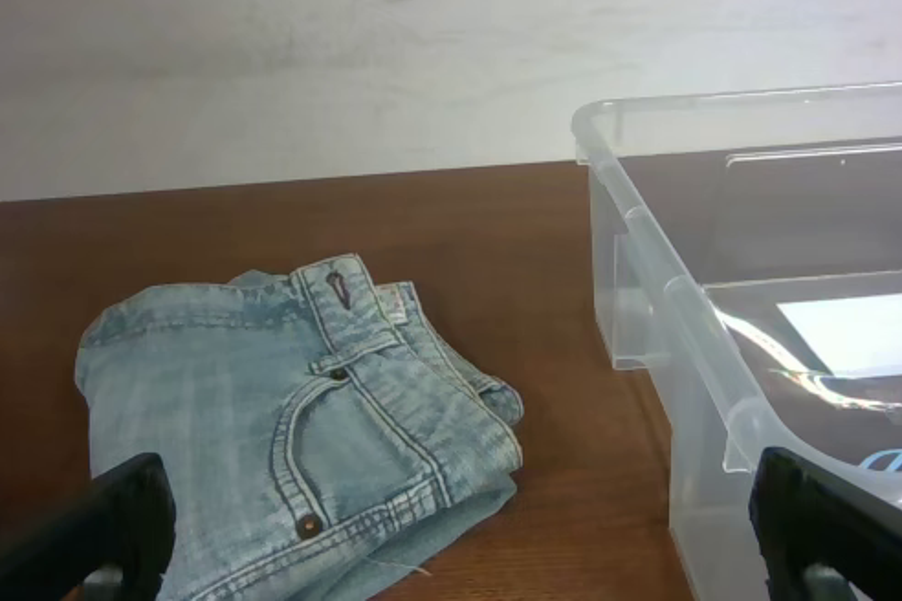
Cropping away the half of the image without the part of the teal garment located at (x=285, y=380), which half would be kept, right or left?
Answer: Left.
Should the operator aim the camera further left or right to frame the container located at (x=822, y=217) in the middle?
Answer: Right.
